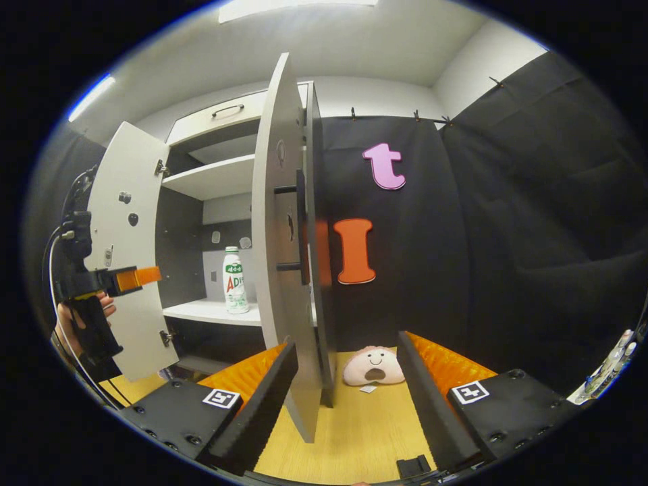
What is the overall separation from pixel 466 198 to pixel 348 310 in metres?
0.85

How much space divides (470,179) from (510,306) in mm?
723

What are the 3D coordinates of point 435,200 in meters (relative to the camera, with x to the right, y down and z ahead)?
(0.530, -0.235, 0.921)

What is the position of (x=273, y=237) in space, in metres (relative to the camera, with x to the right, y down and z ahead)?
(-0.058, -0.007, 0.240)

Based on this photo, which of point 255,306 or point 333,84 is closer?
point 255,306

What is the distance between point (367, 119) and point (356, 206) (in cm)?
60.3

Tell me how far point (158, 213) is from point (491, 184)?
133.7 centimetres

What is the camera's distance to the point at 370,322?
898 mm

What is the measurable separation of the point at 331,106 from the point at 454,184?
1.28 m

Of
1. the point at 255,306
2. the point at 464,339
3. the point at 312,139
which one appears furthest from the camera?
the point at 464,339

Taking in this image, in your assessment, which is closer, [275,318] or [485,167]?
[275,318]

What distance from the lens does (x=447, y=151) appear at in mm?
968

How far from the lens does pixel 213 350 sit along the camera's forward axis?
2.053ft

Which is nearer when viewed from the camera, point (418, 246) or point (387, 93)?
point (418, 246)

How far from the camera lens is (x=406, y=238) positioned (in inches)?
35.96

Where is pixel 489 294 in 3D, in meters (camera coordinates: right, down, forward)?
(0.761, 0.271, 0.760)

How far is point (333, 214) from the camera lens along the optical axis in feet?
3.07

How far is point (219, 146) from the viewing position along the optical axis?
65.4 centimetres

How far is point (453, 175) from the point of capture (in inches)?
37.04

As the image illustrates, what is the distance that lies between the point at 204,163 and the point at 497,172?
1295 millimetres

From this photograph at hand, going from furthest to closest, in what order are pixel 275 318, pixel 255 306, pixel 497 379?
pixel 255 306
pixel 275 318
pixel 497 379

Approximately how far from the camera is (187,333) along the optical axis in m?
0.61

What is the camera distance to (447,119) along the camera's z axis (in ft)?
3.13
